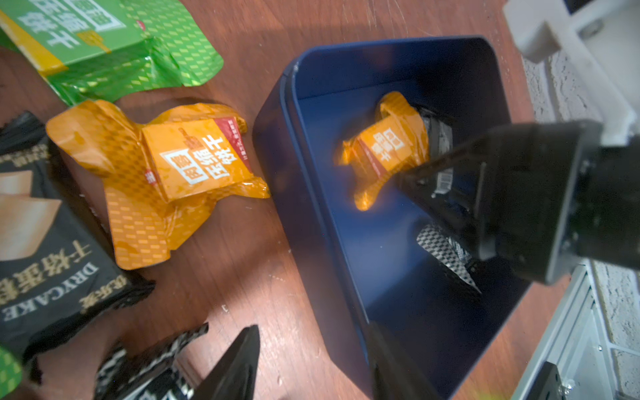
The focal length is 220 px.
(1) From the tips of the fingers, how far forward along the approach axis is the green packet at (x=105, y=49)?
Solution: 2.0 in
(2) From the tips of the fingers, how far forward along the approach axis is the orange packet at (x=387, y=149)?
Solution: 4.2 in
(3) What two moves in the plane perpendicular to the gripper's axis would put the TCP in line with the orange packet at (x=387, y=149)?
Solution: 2.1 in to the right; 1.9 in up
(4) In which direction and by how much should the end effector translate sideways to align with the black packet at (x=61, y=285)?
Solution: 3.9 in to the left
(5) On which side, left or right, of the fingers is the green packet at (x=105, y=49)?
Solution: left
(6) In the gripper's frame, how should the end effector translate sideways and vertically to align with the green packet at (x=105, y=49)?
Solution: 3.5 in to the left; 4.0 in up
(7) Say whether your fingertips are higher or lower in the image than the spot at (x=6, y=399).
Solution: higher
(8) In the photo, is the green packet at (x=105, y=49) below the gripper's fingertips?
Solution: no
